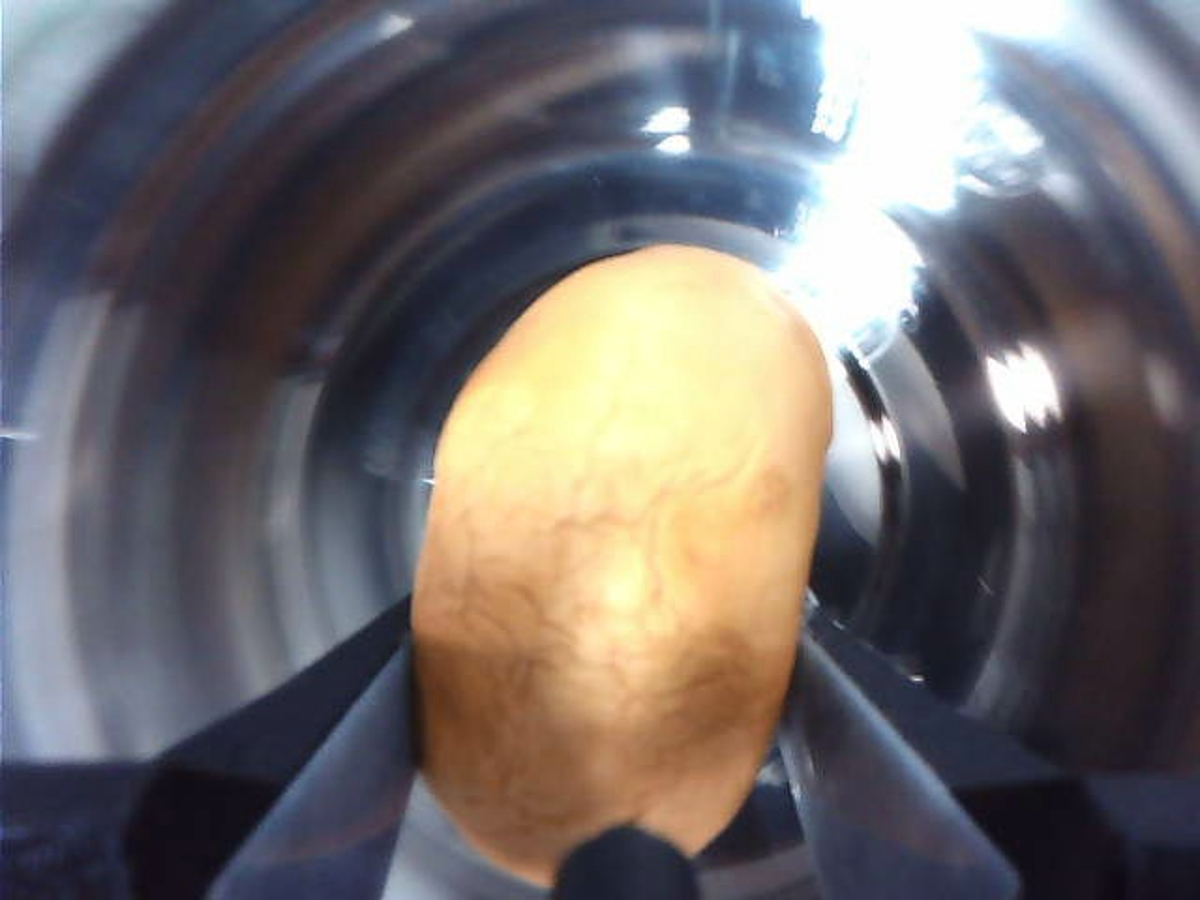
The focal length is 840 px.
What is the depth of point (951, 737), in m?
0.087
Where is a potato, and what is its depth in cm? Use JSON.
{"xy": [619, 561], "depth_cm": 9.8}
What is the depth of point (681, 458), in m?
0.102
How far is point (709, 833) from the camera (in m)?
0.076
